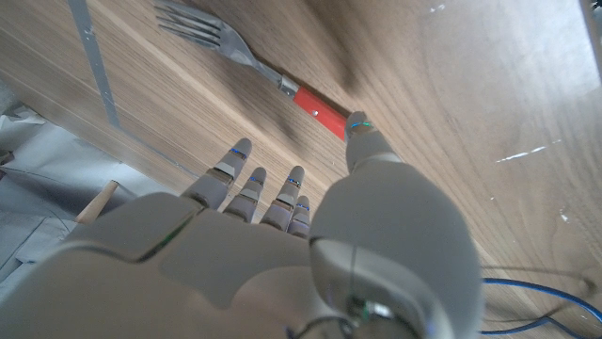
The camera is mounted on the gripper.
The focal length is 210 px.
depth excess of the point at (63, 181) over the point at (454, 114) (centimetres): 39.5
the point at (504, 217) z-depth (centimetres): 20.1
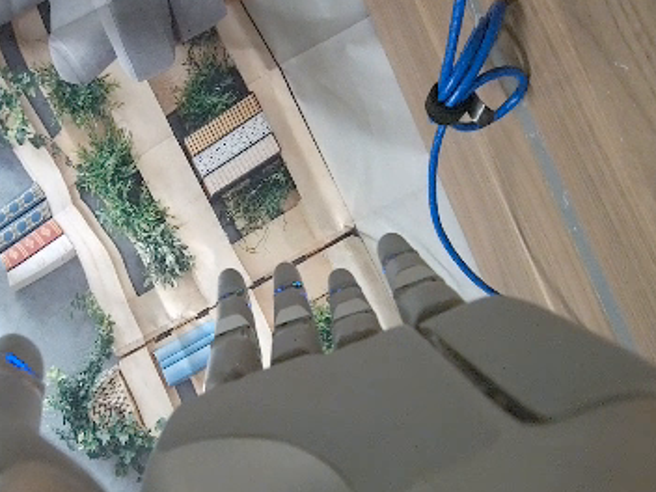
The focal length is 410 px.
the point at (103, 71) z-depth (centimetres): 59.9
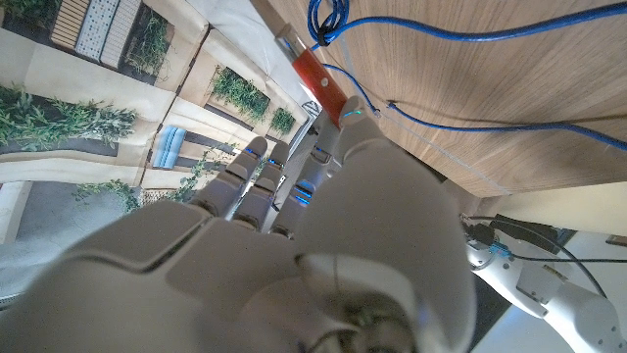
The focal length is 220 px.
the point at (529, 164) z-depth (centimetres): 39.4
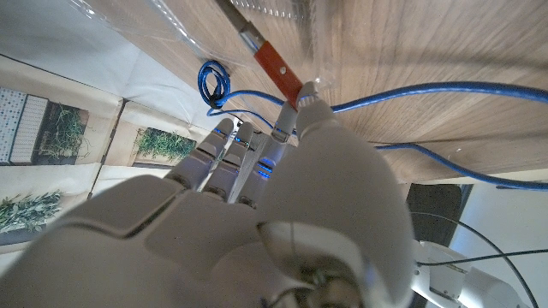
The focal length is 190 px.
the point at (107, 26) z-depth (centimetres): 43.4
